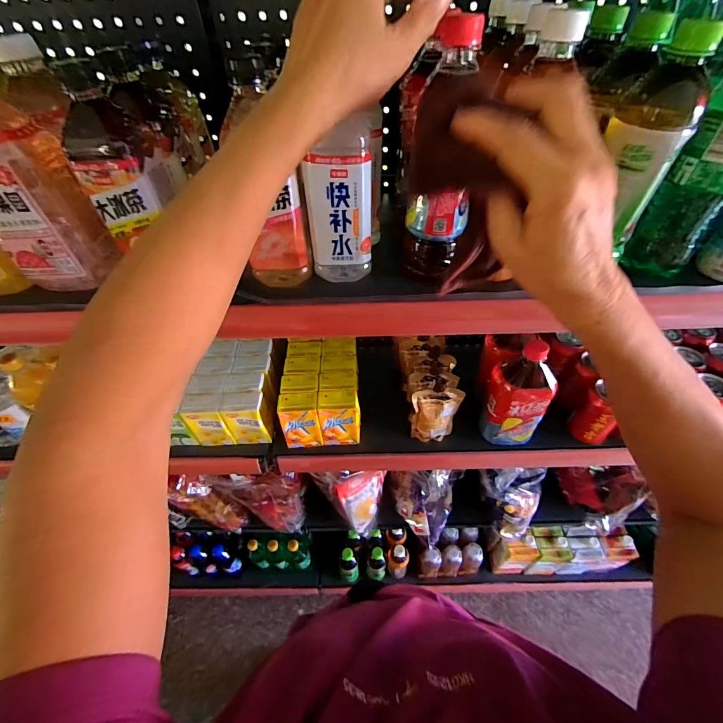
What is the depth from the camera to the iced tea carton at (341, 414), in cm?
62.9
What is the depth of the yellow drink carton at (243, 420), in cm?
62.9
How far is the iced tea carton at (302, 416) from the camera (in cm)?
62.7
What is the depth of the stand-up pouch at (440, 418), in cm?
61.0
